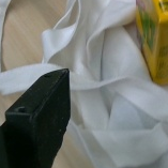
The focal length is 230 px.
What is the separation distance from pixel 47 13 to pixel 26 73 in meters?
0.111

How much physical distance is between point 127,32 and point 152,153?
125 mm

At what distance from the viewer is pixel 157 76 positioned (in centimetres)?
19.5

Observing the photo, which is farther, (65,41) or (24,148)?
(65,41)

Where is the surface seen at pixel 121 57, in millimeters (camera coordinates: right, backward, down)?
(37, -223, -26)

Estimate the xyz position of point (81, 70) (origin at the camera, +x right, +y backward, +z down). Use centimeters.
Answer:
(-0.1, -20.2, -1.2)

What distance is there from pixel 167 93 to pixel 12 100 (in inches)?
5.74

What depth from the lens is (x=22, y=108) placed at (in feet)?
0.242

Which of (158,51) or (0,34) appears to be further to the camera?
(0,34)

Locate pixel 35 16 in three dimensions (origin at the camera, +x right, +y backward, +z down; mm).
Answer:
(-55, -277, -79)

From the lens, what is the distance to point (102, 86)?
0.198 meters

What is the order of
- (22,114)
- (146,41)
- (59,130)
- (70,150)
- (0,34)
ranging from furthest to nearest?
(0,34) > (70,150) > (146,41) > (59,130) > (22,114)

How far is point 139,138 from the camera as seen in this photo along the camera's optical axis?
0.540 feet

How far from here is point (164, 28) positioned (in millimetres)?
134

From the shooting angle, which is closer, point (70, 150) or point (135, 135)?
point (135, 135)

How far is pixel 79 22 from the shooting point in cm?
20.3

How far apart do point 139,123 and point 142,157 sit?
0.037 meters

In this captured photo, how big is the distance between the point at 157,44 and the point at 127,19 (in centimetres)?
7.8

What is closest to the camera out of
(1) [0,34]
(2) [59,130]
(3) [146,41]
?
(2) [59,130]

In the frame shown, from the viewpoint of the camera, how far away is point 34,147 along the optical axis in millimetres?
73

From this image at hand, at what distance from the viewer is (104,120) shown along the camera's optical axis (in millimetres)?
196

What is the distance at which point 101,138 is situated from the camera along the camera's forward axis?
0.178 metres

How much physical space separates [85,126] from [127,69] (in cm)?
6.8
